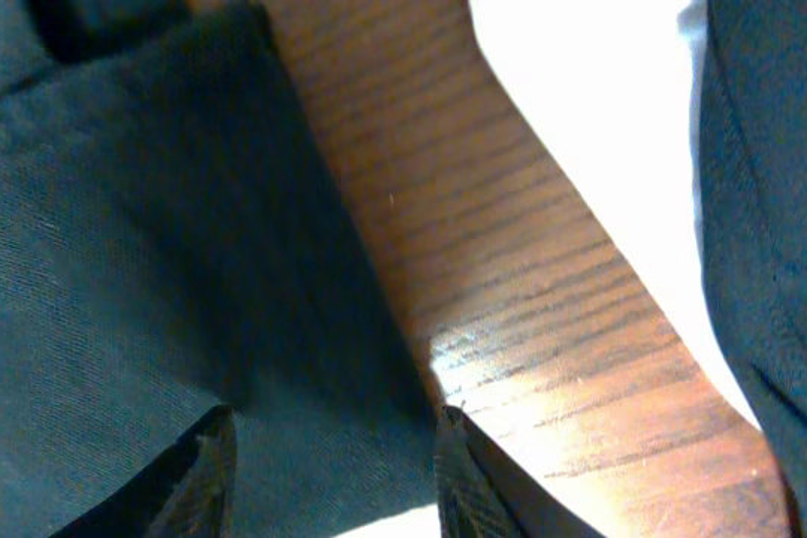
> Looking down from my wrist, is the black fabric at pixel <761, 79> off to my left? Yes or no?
No.
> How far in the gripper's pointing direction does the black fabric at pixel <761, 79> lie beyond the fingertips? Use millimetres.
14 millimetres.
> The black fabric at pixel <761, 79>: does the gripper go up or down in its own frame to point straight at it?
Up.
